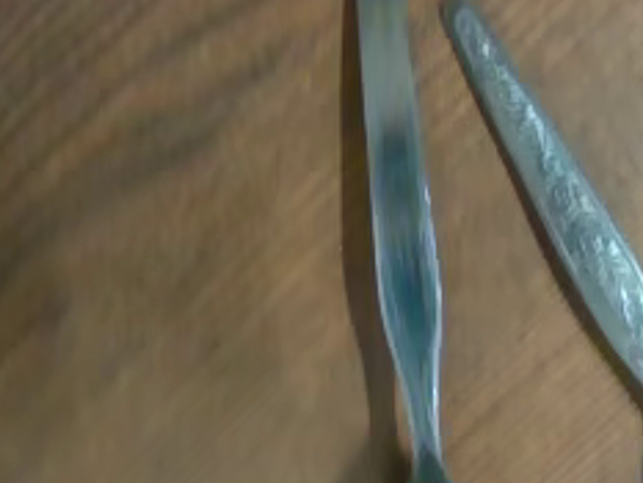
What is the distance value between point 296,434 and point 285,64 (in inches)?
2.74

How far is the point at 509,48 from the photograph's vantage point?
15.5cm

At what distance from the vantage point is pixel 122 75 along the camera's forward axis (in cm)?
16.5

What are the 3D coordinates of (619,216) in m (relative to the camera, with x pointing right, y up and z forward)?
(0.054, 0.005, 0.159)

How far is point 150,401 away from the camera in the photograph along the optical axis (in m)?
0.177

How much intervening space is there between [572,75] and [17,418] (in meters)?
0.123

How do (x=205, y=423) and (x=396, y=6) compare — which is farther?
(x=205, y=423)

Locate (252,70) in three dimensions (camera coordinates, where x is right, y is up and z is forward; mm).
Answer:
(-11, 29, 162)

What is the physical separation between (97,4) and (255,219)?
1.77 inches

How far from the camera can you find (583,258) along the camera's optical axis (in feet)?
0.521

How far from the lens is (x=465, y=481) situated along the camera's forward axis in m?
0.173

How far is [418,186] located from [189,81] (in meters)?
0.044

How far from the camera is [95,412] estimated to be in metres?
0.179

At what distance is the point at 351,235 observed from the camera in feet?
0.543

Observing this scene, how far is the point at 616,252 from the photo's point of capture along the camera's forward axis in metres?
0.157

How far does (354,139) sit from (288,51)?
0.019 m

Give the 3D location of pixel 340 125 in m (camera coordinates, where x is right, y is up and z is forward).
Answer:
(0.004, 0.020, 0.162)

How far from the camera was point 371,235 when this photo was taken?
0.542ft

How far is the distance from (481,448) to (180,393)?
0.194ft
